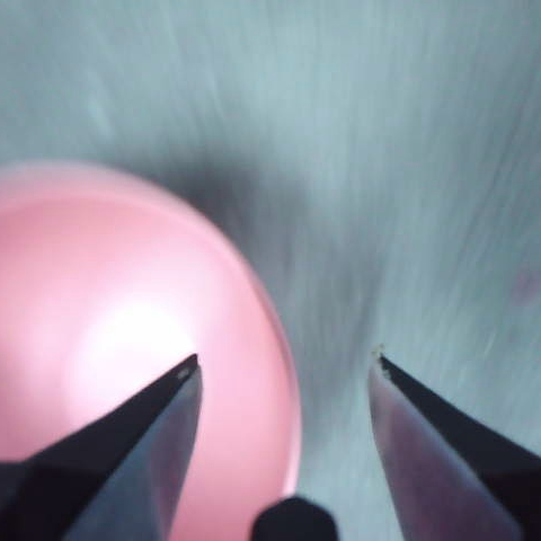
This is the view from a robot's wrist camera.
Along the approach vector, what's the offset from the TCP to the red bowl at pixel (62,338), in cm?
7.7
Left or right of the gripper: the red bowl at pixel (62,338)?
left
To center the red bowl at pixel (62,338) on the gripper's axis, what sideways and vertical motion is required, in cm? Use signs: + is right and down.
-9.5, 3.4
